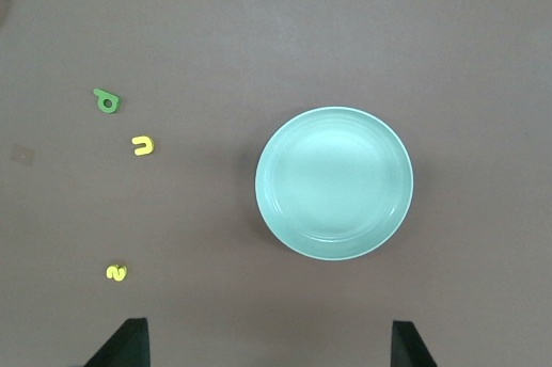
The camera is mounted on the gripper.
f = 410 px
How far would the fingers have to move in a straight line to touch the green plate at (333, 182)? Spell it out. Thirty-eight centimetres
